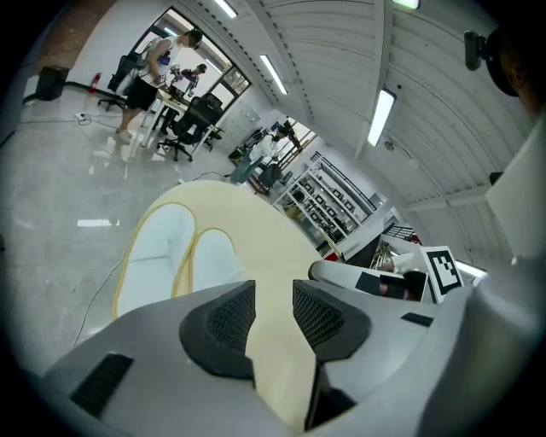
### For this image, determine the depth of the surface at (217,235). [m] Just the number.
0.318

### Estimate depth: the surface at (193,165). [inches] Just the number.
80.4

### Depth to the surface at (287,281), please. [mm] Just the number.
404

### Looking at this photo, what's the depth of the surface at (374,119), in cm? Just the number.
138.9

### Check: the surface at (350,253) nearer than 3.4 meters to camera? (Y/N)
N

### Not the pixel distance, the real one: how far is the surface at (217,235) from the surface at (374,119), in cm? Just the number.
250.4

